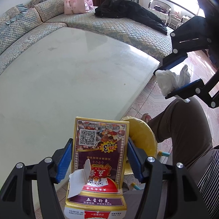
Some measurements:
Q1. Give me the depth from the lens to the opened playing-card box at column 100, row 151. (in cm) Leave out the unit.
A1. 10.1

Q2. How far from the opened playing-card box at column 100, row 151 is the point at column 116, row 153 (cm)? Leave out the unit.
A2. 1.7

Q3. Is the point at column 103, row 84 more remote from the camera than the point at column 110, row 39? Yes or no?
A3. No.

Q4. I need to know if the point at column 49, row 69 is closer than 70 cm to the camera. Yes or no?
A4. Yes.

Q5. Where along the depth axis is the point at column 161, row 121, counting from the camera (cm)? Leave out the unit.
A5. 49.6

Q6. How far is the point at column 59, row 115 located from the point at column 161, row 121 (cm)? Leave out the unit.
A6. 47.9

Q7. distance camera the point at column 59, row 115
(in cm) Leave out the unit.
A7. 26.0

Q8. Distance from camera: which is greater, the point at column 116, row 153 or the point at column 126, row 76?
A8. point at column 126, row 76

